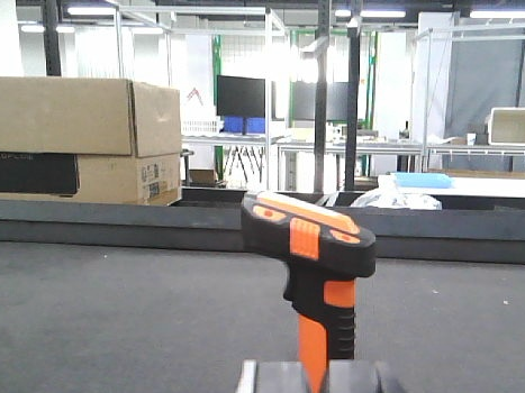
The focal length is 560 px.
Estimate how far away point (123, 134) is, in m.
1.007
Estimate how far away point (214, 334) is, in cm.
64.0
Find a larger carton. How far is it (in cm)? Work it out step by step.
Pixel: (36, 115)
Endpoints: (67, 153), (69, 78)
Span in pixels = √((69 - 67)² + (153 - 78)²) = 75 px
Actual span ≈ 13.0 cm
Depth = focal length · actual span / span in pixels = 560 · 13.0 / 75 = 97.1 cm
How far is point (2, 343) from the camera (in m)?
0.606
